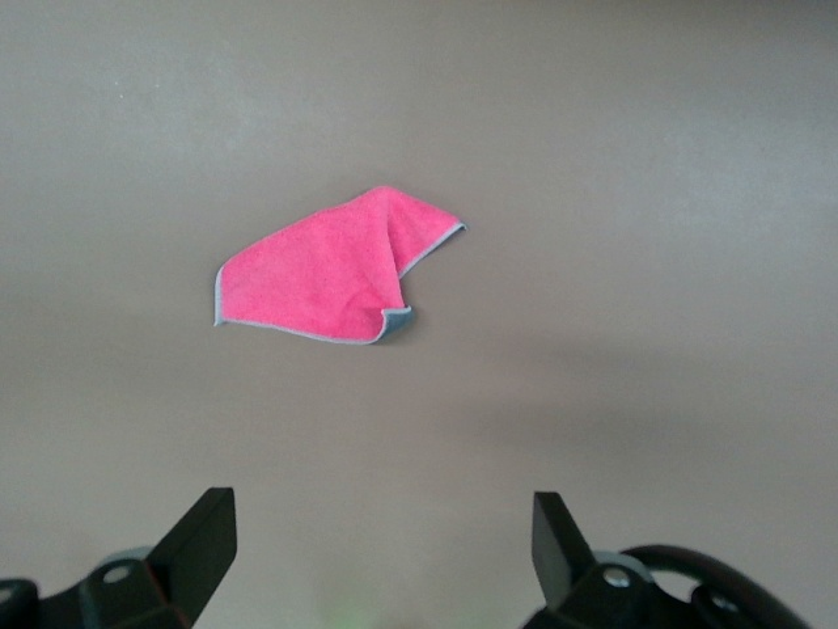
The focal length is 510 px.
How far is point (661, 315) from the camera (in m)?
0.578
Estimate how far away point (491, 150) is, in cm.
54.1
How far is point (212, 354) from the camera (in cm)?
58.3
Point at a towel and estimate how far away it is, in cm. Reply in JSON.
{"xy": [327, 274], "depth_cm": 55.7}
